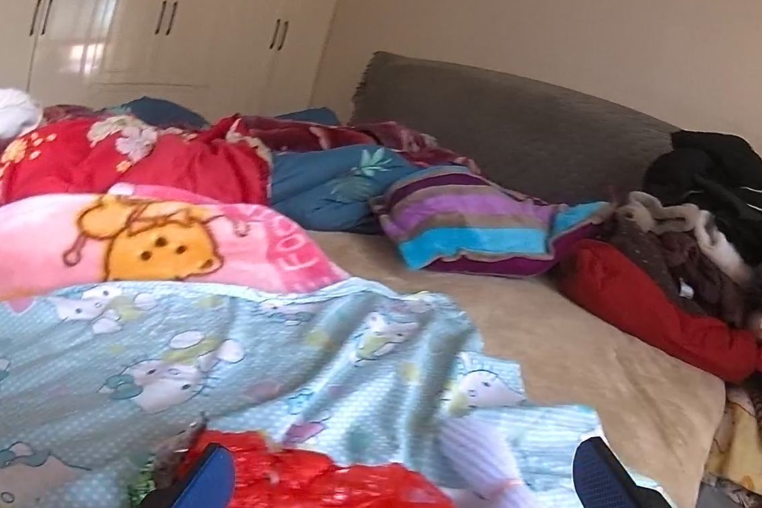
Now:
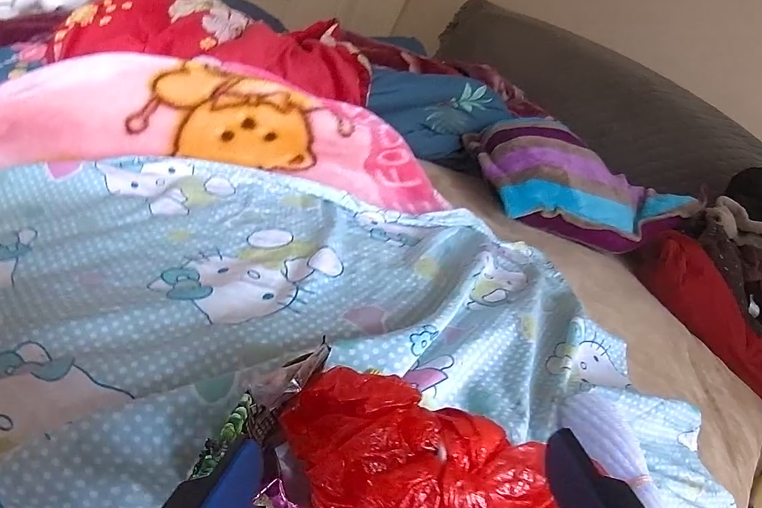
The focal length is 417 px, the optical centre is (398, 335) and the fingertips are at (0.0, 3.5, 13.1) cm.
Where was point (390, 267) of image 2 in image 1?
[285, 345]
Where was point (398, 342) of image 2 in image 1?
[277, 406]
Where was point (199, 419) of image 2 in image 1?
[134, 479]
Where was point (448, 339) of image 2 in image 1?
[333, 396]
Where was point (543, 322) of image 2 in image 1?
[430, 363]
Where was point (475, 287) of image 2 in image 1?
[362, 347]
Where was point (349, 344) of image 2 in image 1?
[239, 414]
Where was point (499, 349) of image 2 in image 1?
[378, 396]
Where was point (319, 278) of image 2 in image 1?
[223, 366]
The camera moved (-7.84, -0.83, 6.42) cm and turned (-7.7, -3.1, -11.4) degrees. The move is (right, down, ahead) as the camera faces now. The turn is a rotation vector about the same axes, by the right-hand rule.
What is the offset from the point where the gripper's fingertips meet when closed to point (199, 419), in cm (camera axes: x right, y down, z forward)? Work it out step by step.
In image 1: (134, 479)
Lens distortion: too large to triangulate
Estimated depth ≈ 16.2 cm
Right of the camera ≈ -8.6 cm
Down from the camera ≈ 3.6 cm
Offset = (right, down, depth) - fingertips = (-8.6, 3.6, 16.2) - (0.0, 3.5, 13.1) = (-8.6, 0.1, 3.1) cm
Would the fingertips close on that exact spot? no
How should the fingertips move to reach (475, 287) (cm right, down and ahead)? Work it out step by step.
In image 1: (362, 347)
Lens distortion: small
Corrected for the turn = (362, 347) rotated by (7.7, 3.1, 11.4) degrees = (388, 286)
Parallax in x = 388 - 475 = -87 px
Pixels from centre = 388 - 398 = -10 px
Depth = (focal length * move right - pixels from centre * move ahead) / parallax = (417 * (-7.84) - (-10) * 6.42) / (-87) = (-3269.28 - (-64.2)) / (-87) = -3205.08 / (-87) = 36.8 cm
Right of the camera = (x - centre x) * depth / focal length = (475 - 398) * 36.8 / 417 = 6.8 cm
Down from the camera = (y - centre y) * depth / focal length = (287 - 335) * 36.8 / 417 = -4.2 cm
Offset = (right, down, depth) - fingertips = (6.8, -4.2, 36.8) - (0.0, 3.5, 13.1) = (6.8, -7.7, 23.7) cm
Would the fingertips close on that exact spot? no
